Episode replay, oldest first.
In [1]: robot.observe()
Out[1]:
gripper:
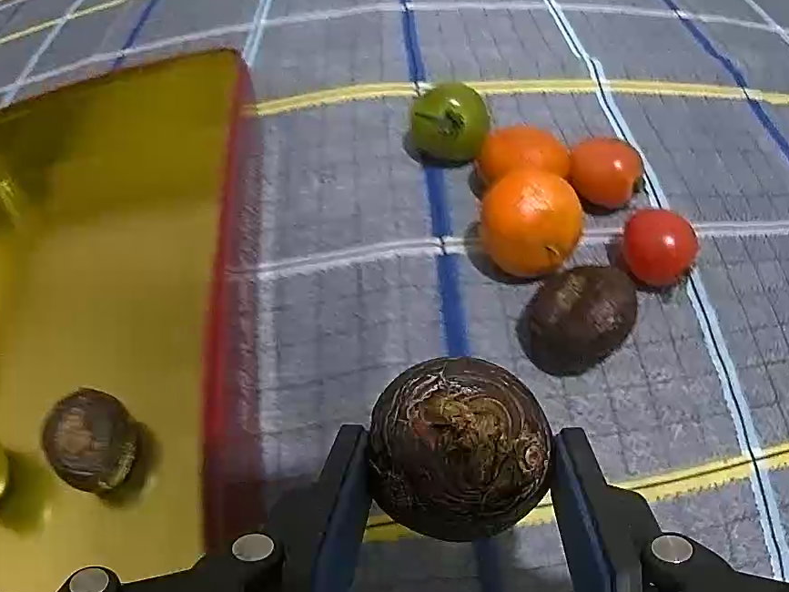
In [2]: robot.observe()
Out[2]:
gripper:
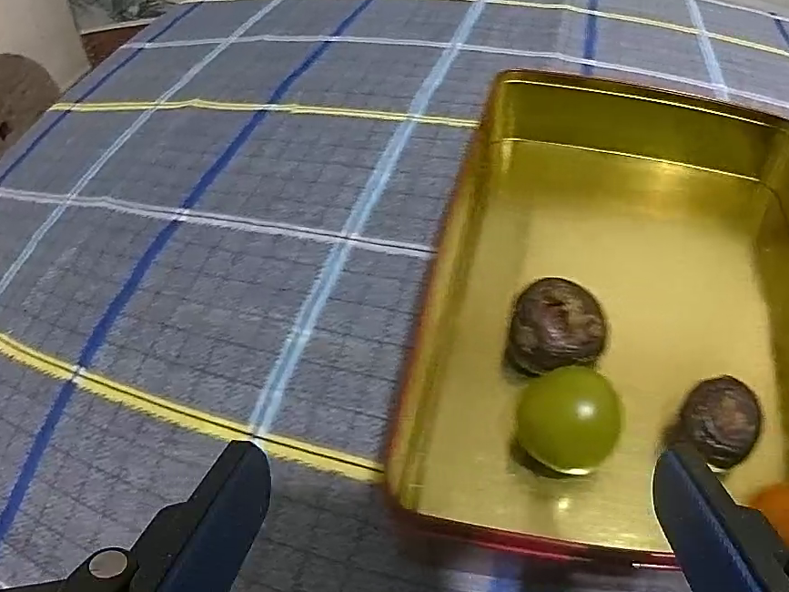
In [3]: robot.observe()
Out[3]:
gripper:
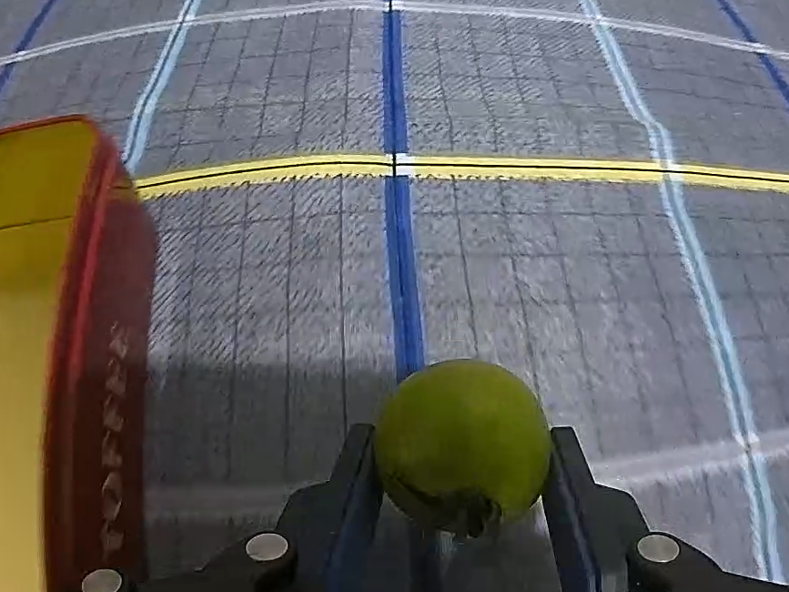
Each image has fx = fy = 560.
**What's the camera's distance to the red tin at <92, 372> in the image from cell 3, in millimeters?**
Roughly 110 millimeters.

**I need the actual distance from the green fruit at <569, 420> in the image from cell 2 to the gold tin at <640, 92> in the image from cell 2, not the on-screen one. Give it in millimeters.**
Roughly 193 millimeters.

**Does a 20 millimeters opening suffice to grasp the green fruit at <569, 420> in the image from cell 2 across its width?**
No.

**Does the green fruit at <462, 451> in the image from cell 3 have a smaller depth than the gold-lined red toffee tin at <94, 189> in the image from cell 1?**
Yes.

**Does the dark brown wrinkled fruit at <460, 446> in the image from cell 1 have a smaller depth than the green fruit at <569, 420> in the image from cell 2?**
Yes.

